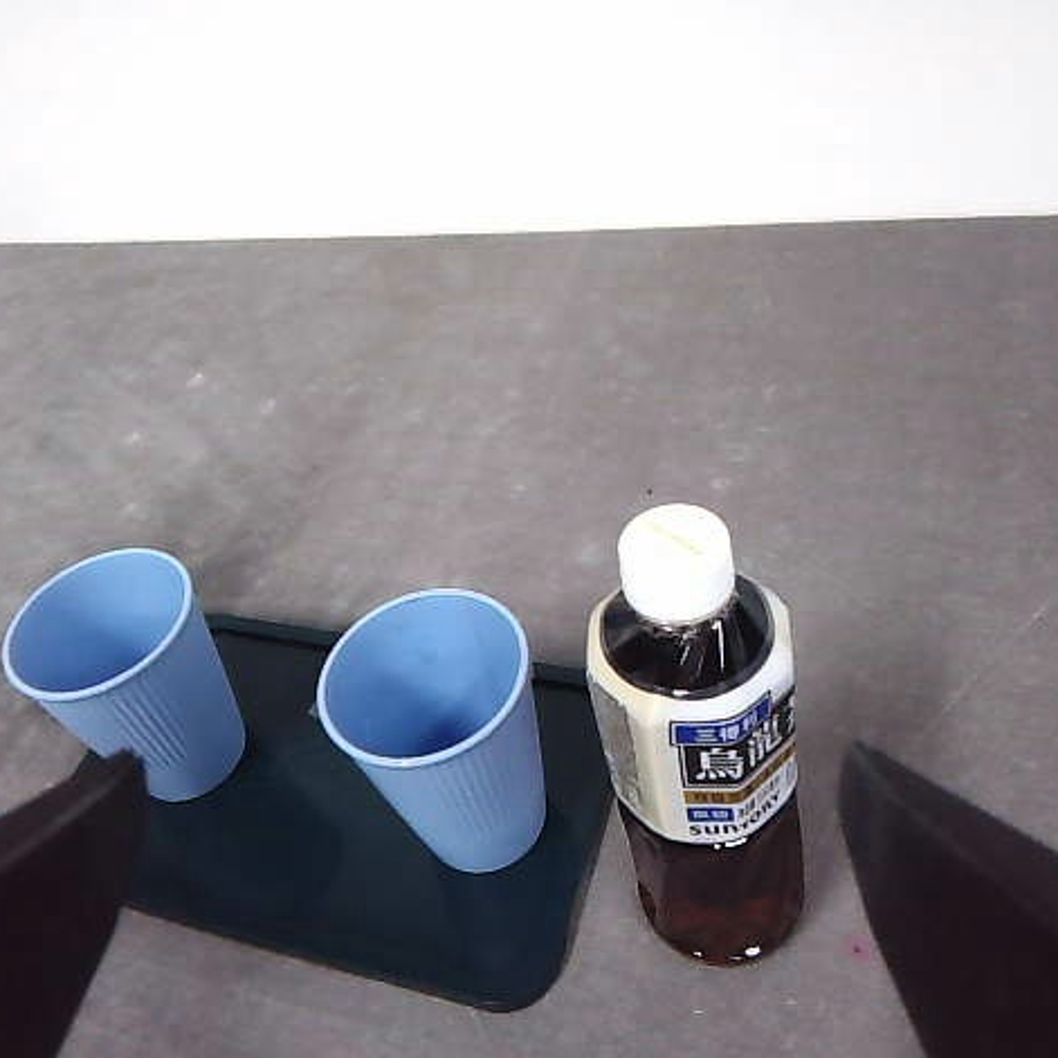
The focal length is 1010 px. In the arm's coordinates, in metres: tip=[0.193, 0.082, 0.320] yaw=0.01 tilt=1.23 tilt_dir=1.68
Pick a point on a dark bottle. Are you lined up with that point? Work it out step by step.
Dark bottle: at (690, 645)
Where the gripper would land if it went straight down: below the picture
Error right in the picture ≈ 0.025 m
Error up in the picture ≈ 0.118 m
Picture right, in the arm's axes = (cos(yaw), sin(yaw)) = (cos(0.01), sin(0.01)) = (1.000, 0.010)
Picture up, in the arm's axes = (-sin(yaw), cos(yaw)) = (-0.010, 1.000)
Move = error right × picture right + error up × picture up = 0.025 × (1.000, 0.010) + 0.118 × (-0.010, 1.000) = (0.024, 0.118) m
Goal = tip + move = (0.193, 0.082) + (0.024, 0.118) = (0.217, 0.200) m
Distance to move = √(0.024² + 0.118²) = 0.120 m
Lined up (within 0.02 m)? 0.120 ≥ 0.02, so no
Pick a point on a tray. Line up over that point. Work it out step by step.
Tray: at (290, 859)
Where the gripper would land if it went straight down: below the picture
Error right in the picture ≈ -0.167 m
Error up in the picture ≈ 0.175 m
Picture right, in the arm's axes = (cos(yaw), sin(yaw)) = (cos(0.01), sin(0.01)) = (1.000, 0.010)
Picture up, in the arm's axes = (-sin(yaw), cos(yaw)) = (-0.010, 1.000)
Move = error right × picture right + error up × picture up = -0.167 × (1.000, 0.010) + 0.175 × (-0.010, 1.000) = (-0.169, 0.173) m
Goal = tip + move = (0.193, 0.082) + (-0.169, 0.173) = (0.024, 0.255) m
Distance to move = √((-0.169)² + 0.173²) = 0.242 m
Lined up already (within 0.02 m)? 0.242 ≥ 0.02, so no
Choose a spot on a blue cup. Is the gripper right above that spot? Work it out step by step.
Blue cup: at (106, 645)
Where the gripper would land if it went straight down: below the picture
Error right in the picture ≈ -0.241 m
Error up in the picture ≈ 0.252 m
Picture right, in the arm's axes = (cos(yaw), sin(yaw)) = (cos(0.01), sin(0.01)) = (1.000, 0.010)
Picture up, in the arm's axes = (-sin(yaw), cos(yaw)) = (-0.010, 1.000)
Move = error right × picture right + error up × picture up = -0.241 × (1.000, 0.010) + 0.252 × (-0.010, 1.000) = (-0.244, 0.250) m
Goal = tip + move = (0.193, 0.082) + (-0.244, 0.250) = (-0.051, 0.332) m
Distance to move = √((-0.244)² + 0.250²) = 0.349 m
Lined up (within 0.02 m)? 0.349 ≥ 0.02, so no
